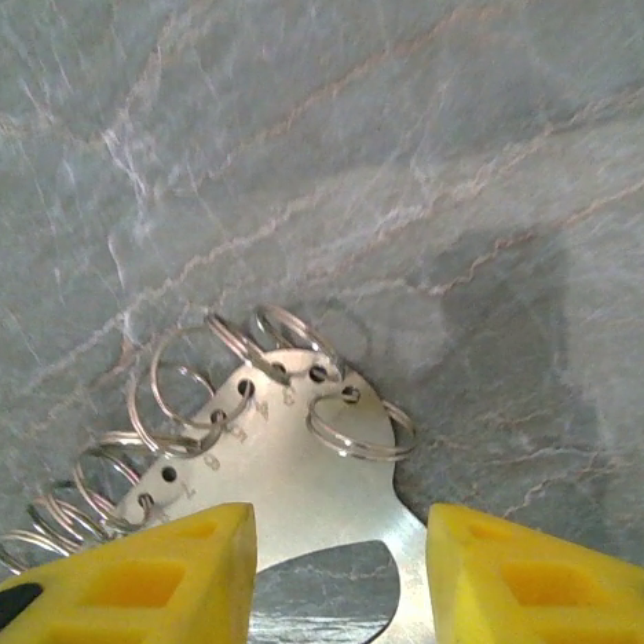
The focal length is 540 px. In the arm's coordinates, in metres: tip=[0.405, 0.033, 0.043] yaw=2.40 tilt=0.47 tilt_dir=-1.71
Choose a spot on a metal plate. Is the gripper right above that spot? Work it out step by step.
Metal plate: at (318, 498)
Going straight down, the gripper lands at: (376, 477)
Error right in the image ≈ -0.013 m
Error up in the image ≈ -0.007 m
Image right, in the arm's axes = (cos(yaw), sin(yaw)) = (cos(2.40), sin(2.40)) = (-0.737, 0.675)
Image up, in the arm's axes = (-sin(yaw), cos(yaw)) = (-0.675, -0.737)
Move = error right · image right + error up · image up = -0.013 · (-0.737, 0.675) + (-0.007) · (-0.675, -0.737) = (0.014, -0.004) m
Target = tip + move = (0.405, 0.033) + (0.014, -0.004) = (0.419, 0.029) m
Length of the move = √(0.014² + (-0.004)²) = 0.015 m
Lined up (within 0.02 m)? 0.015 < 0.02, so yes
